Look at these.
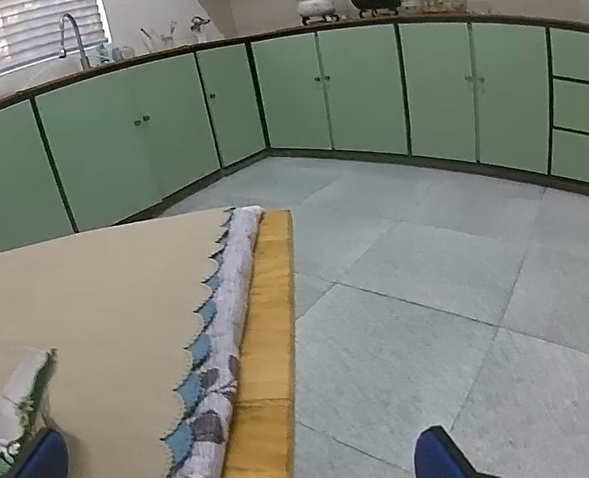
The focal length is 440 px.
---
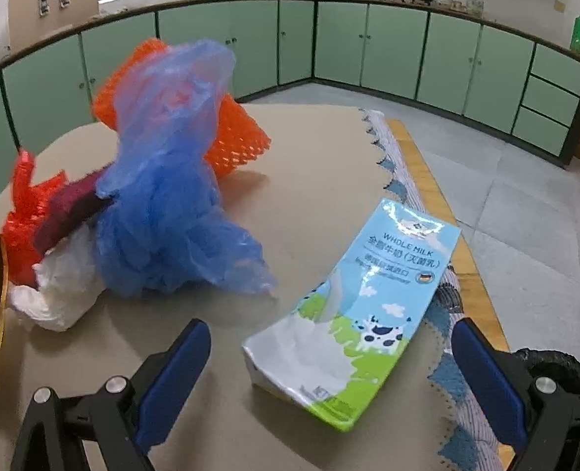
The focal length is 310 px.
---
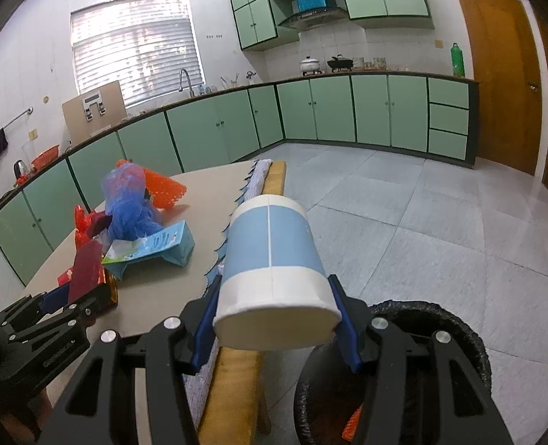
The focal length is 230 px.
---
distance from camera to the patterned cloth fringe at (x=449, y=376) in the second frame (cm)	12
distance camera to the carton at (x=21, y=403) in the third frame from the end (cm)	15
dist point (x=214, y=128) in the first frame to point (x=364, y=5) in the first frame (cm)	107
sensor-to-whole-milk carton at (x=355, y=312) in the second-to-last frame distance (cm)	11
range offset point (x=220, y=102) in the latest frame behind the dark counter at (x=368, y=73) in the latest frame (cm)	30
